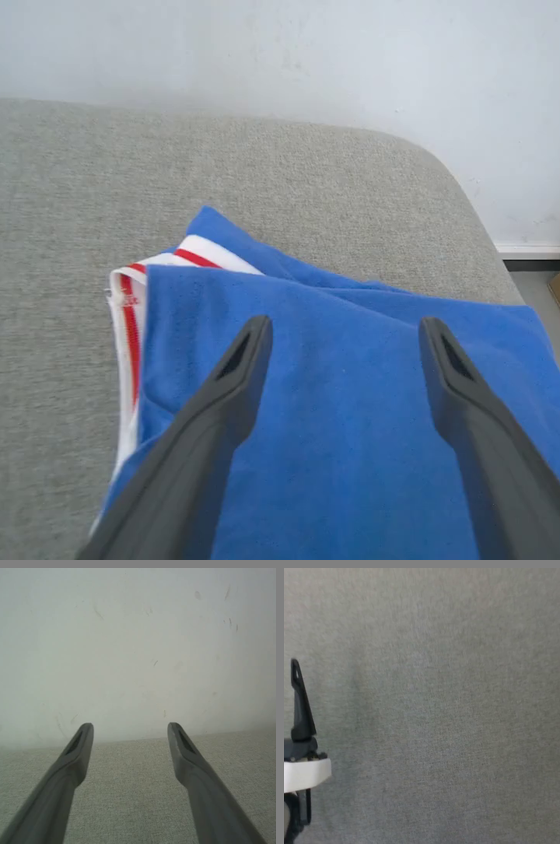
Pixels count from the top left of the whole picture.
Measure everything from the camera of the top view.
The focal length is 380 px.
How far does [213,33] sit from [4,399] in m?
0.327

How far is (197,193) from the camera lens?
242mm

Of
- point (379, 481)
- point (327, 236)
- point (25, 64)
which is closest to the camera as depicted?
point (379, 481)

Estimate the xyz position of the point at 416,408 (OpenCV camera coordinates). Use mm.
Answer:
(56, 53, 150)

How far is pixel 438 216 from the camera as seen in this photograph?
274 millimetres

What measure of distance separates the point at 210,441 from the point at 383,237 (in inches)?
7.87

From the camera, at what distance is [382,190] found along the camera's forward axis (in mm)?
280

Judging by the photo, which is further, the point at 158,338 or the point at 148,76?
the point at 148,76

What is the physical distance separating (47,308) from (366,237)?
0.171 m

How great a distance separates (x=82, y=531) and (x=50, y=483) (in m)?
0.021

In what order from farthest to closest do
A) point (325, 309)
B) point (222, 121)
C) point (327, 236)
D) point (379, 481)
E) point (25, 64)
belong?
1. point (25, 64)
2. point (222, 121)
3. point (327, 236)
4. point (325, 309)
5. point (379, 481)

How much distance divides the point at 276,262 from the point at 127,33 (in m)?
0.284

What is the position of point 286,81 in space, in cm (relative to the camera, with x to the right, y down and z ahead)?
(0.7, -20.0, 38.7)

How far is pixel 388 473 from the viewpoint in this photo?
138mm

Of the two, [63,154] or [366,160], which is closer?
[63,154]

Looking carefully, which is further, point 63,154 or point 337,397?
point 63,154

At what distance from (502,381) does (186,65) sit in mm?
374

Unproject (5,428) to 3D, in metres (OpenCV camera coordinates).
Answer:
(-0.099, 0.054, 0.155)

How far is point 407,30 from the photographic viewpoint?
1.127 ft

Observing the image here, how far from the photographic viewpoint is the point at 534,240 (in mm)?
640

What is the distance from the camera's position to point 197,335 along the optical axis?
0.155 m

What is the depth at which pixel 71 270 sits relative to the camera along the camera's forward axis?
0.198 metres

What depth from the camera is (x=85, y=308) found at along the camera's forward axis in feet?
0.611
